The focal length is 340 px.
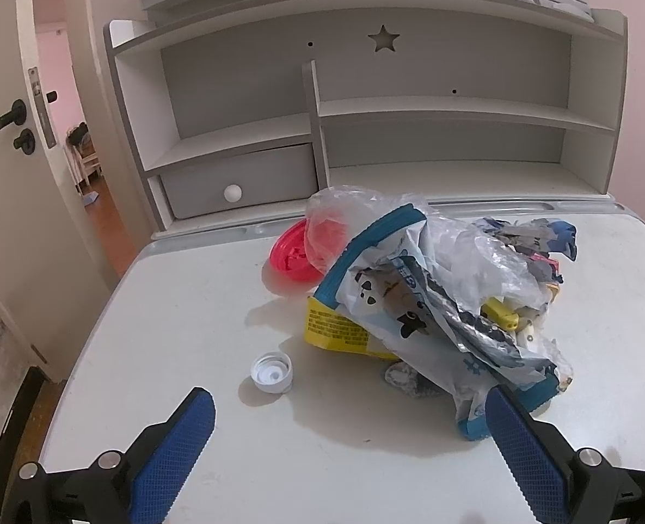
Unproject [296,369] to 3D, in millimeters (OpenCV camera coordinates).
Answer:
(-20, 81, 244)

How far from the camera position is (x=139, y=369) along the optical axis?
26.2 centimetres

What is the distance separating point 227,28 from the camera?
426mm

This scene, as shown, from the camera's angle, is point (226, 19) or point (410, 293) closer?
point (410, 293)

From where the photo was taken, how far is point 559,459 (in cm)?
5.5

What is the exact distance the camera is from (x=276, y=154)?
16.80 inches

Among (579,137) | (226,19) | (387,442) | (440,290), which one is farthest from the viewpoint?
(579,137)

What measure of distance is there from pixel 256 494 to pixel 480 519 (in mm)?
137

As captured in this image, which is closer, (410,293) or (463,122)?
(410,293)

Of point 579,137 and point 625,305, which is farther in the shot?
point 579,137

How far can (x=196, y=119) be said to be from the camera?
51.2 centimetres

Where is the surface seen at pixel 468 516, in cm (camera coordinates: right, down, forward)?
(8.1, 14.3, 13.5)

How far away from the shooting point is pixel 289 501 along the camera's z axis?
0.162m

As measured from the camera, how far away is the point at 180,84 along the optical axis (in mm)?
473

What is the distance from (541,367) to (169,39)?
565mm

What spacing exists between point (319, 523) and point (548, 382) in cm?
15.9

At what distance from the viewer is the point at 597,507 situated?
36 millimetres

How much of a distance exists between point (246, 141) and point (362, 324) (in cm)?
33.5

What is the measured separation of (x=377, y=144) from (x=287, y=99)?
16.9 centimetres

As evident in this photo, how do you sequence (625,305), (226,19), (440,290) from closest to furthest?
(440,290), (625,305), (226,19)

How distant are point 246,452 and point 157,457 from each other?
0.481 ft

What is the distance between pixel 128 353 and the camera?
0.279 meters

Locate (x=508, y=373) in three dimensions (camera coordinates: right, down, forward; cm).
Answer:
(10.1, 5.9, 15.5)
